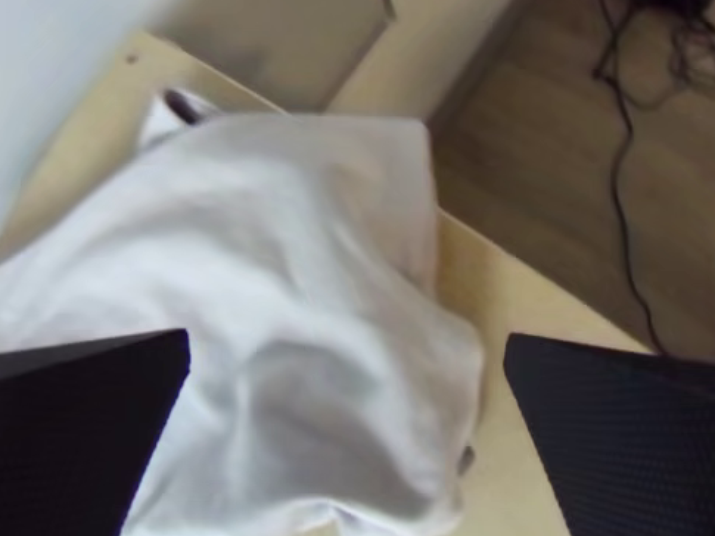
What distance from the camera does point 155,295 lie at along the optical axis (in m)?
0.20

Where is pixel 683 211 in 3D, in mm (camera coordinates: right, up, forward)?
(718, 107, 946)

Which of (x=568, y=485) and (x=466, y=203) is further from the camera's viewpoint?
(x=466, y=203)

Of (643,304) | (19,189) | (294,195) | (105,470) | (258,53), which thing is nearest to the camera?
(105,470)

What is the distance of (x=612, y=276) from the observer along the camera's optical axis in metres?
0.97

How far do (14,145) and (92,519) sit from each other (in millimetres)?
363

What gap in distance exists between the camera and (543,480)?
0.633 ft

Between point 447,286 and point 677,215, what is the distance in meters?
0.99

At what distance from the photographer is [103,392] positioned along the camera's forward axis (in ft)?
0.24

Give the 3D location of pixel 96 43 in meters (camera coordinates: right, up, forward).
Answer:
(-0.207, 0.173, 0.332)

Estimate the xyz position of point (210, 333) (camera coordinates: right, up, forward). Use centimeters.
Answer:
(-6.0, -2.7, 19.9)

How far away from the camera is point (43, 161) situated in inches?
12.05

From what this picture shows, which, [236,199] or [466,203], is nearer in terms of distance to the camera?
[236,199]

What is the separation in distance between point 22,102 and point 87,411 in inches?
13.81

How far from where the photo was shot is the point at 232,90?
262 millimetres

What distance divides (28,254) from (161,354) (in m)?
0.19

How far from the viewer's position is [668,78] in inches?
38.91

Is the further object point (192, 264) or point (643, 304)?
point (643, 304)

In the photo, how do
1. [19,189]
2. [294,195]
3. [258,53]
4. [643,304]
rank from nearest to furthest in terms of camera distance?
1. [294,195]
2. [19,189]
3. [258,53]
4. [643,304]

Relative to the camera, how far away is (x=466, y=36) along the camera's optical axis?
2.924 feet

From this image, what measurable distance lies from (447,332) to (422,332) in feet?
0.03

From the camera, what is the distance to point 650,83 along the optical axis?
3.278ft

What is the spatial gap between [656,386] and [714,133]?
1233mm
